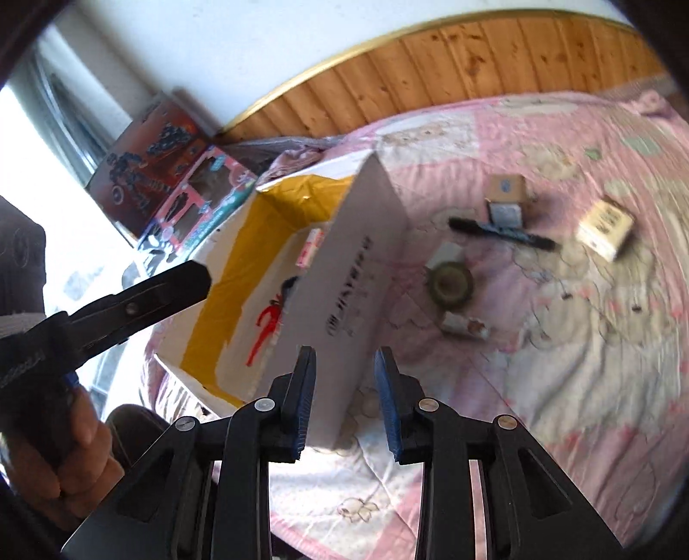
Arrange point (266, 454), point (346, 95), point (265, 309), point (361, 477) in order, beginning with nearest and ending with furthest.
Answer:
point (266, 454)
point (361, 477)
point (265, 309)
point (346, 95)

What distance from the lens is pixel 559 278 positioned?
198mm

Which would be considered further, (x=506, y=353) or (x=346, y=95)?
(x=346, y=95)

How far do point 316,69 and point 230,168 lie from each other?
38.2 centimetres

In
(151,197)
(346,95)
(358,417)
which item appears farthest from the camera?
(151,197)

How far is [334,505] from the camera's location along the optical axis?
185 millimetres

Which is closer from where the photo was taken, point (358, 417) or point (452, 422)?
point (452, 422)

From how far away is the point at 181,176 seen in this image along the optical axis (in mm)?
746

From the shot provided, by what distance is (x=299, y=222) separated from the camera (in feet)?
1.474

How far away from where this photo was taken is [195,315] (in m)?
0.331

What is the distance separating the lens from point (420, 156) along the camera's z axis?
44.0 cm

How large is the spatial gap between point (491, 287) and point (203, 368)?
382 mm

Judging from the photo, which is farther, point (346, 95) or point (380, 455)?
point (346, 95)

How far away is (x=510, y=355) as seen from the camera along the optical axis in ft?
0.631

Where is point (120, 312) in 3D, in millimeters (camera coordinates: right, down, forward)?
(-88, 11, 79)

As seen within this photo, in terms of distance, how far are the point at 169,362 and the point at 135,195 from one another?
2.465 ft

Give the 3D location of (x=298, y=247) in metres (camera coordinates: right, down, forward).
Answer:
(-0.075, -0.065, 0.452)

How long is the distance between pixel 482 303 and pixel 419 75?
0.543m

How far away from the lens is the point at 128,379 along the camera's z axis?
56.3 cm

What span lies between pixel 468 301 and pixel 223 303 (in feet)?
1.074

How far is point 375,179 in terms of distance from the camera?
0.896 feet

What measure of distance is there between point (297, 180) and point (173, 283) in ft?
0.982

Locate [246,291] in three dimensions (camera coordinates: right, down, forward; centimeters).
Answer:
(-15.0, 1.0, 40.1)
